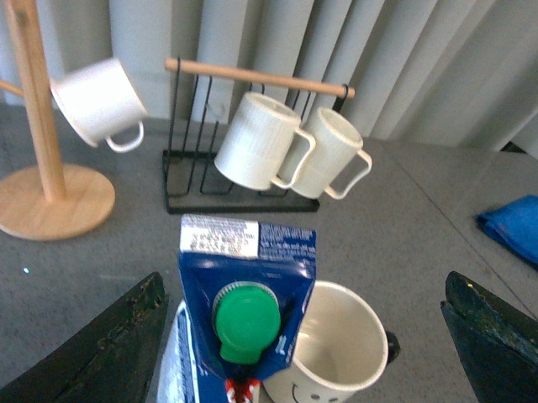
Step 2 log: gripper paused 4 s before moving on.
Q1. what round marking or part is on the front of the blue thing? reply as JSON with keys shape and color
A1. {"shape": "round", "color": "green"}

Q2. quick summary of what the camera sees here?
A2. White mugs on a grey table with a wooden stand, a black wire rack and a blue object with a green round part, with grey curtains behind and dark gripper fingers at the edges.

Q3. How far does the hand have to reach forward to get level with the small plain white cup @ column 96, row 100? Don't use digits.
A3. two hundred forty-eight millimetres

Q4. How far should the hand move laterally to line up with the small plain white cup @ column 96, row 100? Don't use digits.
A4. one hundred seventy-three millimetres left

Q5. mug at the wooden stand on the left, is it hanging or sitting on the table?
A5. It's hanging, tilted on its side.

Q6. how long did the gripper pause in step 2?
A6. 4 s

